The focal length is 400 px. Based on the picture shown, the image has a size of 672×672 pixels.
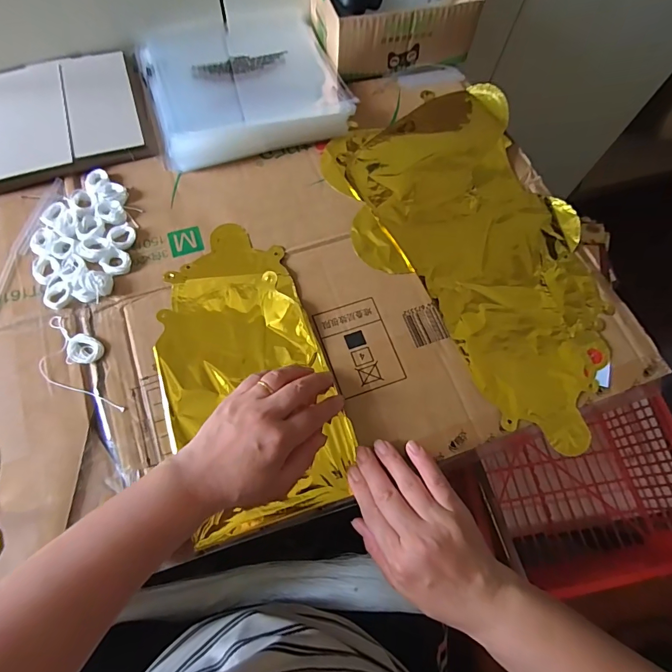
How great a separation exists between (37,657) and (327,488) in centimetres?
21.5

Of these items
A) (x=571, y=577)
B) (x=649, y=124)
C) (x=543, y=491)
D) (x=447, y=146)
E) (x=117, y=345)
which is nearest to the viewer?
(x=117, y=345)

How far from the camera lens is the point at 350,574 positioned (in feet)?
1.563

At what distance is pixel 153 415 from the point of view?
1.157 ft

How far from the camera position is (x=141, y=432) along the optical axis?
13.66 inches

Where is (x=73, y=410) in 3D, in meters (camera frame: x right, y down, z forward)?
(-0.238, 0.068, 0.350)

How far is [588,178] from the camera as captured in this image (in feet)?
4.020

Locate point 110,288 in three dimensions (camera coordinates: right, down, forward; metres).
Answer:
(-0.227, -0.047, 0.394)

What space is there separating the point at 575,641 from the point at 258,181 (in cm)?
50.2

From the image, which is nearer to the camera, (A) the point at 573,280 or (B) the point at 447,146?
(A) the point at 573,280

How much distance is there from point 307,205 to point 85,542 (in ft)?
1.214

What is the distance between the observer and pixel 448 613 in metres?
0.293

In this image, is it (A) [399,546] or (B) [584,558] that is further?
(B) [584,558]

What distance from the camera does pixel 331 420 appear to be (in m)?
0.366

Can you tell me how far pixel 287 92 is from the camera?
1.660ft

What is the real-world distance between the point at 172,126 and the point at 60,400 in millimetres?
325

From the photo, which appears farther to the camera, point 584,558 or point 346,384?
point 584,558

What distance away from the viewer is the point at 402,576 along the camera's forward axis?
11.29 inches

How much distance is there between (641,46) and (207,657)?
4.662 ft

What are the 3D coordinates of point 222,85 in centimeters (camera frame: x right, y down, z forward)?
(-14.2, -30.9, 49.9)

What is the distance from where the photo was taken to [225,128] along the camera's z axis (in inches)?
17.92

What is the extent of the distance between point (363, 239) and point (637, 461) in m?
0.678

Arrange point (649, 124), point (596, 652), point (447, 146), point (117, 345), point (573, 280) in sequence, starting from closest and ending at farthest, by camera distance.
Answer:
point (596, 652) → point (117, 345) → point (573, 280) → point (447, 146) → point (649, 124)
